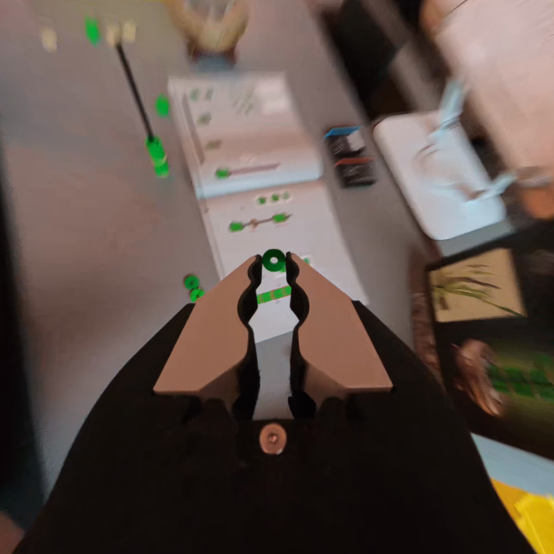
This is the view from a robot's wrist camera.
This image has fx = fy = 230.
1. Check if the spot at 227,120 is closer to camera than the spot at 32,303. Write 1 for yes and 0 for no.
0
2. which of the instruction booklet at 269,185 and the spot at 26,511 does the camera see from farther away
The instruction booklet at 269,185
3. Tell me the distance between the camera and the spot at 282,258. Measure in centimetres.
14.7 centimetres
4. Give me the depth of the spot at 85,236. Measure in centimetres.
26.2 centimetres
